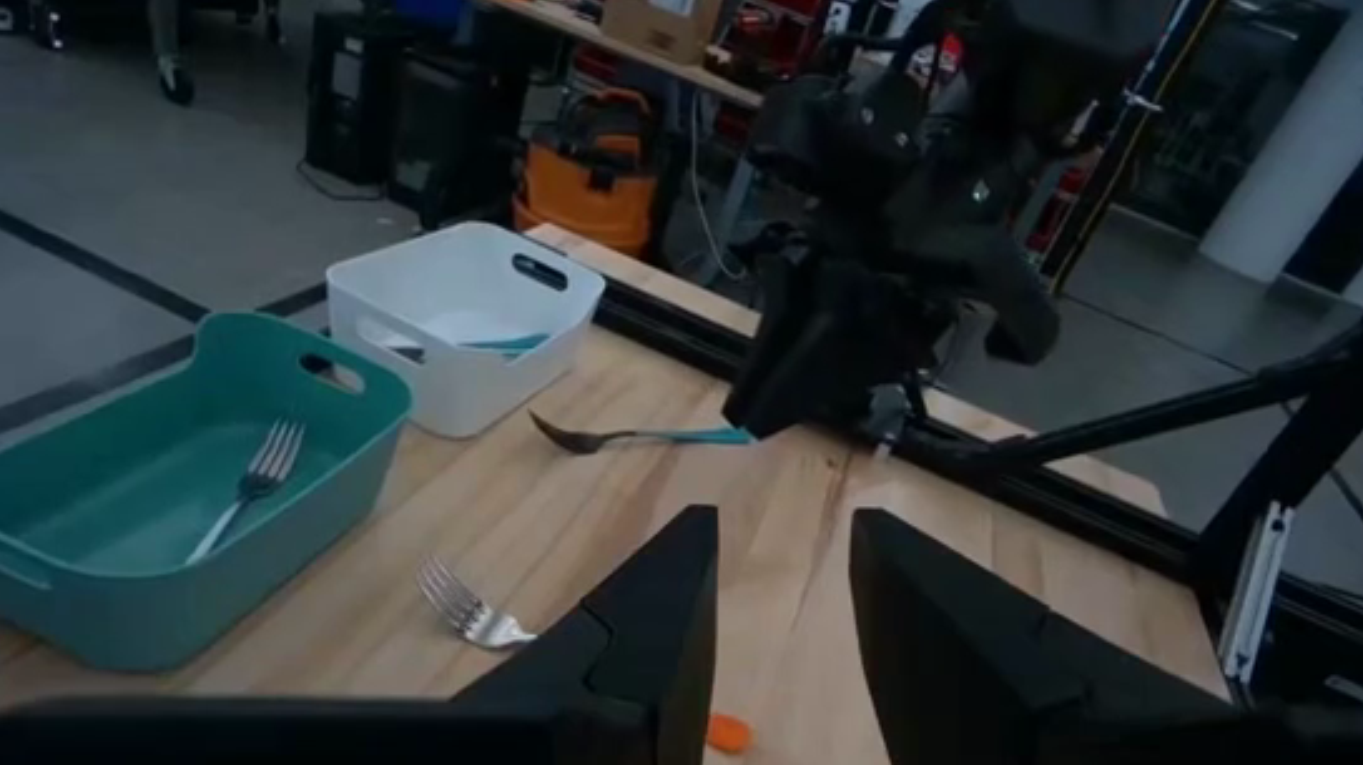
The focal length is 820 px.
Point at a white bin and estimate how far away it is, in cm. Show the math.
Pixel: (463, 304)
Opposite edges: (406, 244), (543, 384)
Apparent span = √((543 − 406)² + (384 − 244)²) = 196 px
Physical span ≈ 15.5 cm
Depth = focal length × physical span ÷ apparent span = 820 × 15.5 ÷ 196 = 64.8 cm
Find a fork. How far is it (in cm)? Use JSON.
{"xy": [269, 470], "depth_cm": 48.0}
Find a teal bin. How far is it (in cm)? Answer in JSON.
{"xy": [69, 517], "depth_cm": 41.9}
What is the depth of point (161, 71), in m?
3.112
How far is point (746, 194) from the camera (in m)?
3.058
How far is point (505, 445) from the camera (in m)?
0.594
